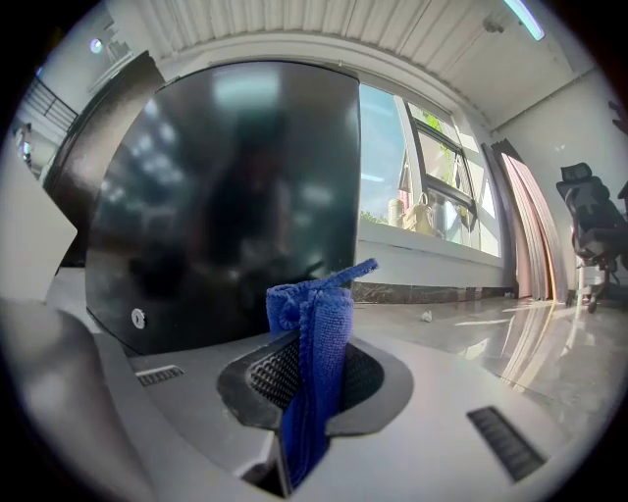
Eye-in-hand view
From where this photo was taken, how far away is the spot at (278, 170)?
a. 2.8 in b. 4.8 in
b
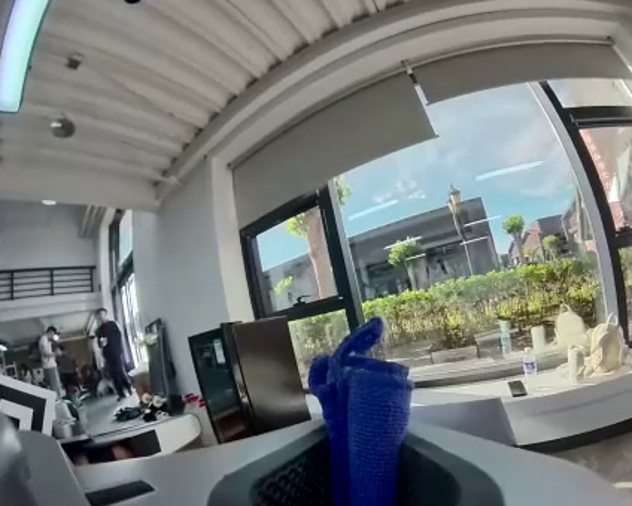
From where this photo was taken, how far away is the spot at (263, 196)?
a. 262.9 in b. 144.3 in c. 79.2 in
c
